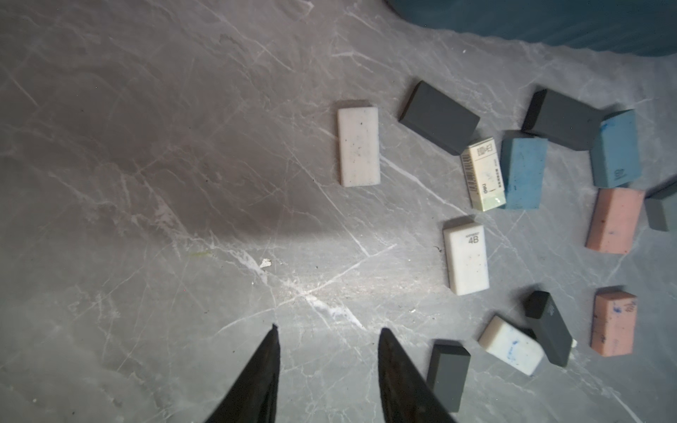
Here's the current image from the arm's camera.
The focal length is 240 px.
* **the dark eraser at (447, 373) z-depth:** 173 millimetres
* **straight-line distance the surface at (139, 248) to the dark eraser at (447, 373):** 228 millimetres
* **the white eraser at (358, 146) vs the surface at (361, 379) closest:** the white eraser at (358, 146)
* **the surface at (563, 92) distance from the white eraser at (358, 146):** 147 millimetres
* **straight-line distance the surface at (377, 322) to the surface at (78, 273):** 201 millimetres
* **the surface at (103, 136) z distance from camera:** 142 millimetres
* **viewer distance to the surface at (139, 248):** 153 millimetres
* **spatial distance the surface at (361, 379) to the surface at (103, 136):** 230 millimetres
